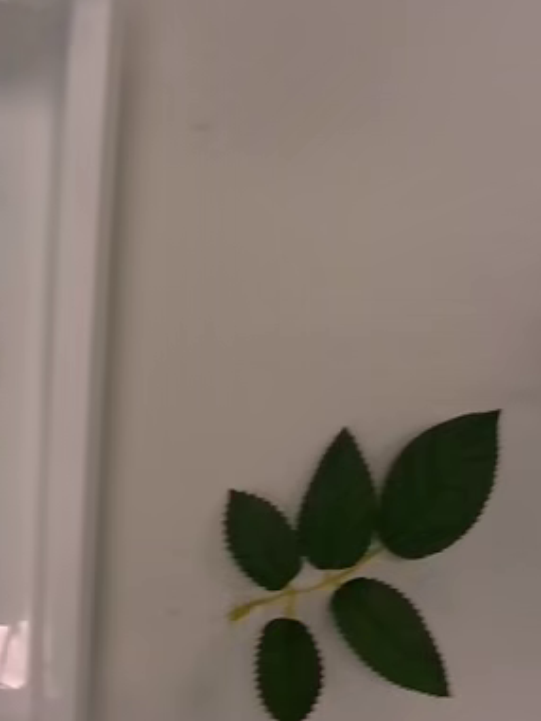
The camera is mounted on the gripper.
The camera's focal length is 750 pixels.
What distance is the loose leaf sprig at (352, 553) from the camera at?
31.1 cm
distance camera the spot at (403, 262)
30.9 cm
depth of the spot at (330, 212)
29.8 cm
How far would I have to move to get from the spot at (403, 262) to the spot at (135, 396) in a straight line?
12.1 cm
